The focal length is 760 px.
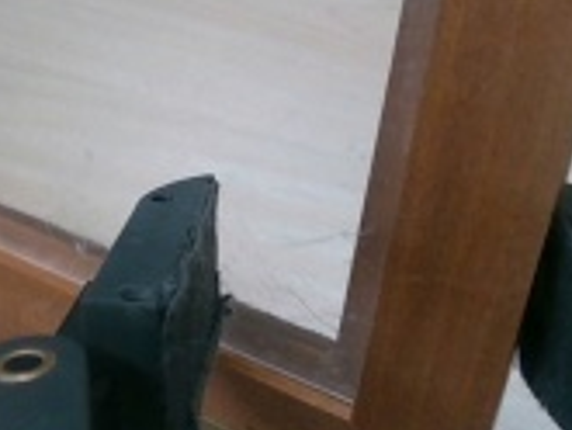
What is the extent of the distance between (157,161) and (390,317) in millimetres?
143

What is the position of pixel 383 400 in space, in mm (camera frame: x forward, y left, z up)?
(89, -11, -22)

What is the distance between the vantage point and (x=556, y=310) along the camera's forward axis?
8.4 cm

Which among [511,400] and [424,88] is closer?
[424,88]

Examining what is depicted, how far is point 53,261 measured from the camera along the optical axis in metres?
0.123

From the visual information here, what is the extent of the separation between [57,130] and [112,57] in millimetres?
29

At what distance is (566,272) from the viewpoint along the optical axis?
0.082m

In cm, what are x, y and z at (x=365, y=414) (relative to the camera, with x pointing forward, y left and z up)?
(9.0, -0.9, -2.3)

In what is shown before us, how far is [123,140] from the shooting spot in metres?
0.223

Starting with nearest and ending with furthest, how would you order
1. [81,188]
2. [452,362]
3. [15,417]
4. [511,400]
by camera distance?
[15,417] → [452,362] → [511,400] → [81,188]

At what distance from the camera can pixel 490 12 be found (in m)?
0.073

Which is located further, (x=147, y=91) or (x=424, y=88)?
(x=147, y=91)

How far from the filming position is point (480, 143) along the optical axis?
0.078 meters

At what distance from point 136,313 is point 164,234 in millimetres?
17

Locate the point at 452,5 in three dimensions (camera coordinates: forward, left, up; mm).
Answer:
(75, -17, 21)

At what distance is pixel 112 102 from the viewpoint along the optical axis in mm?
230

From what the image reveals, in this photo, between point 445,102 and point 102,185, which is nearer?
point 445,102

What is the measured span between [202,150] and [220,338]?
124mm

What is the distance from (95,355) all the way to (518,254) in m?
0.044

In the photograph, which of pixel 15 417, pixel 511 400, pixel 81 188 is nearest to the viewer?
pixel 15 417

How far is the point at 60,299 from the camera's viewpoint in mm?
117

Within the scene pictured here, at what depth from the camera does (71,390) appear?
0.212 feet
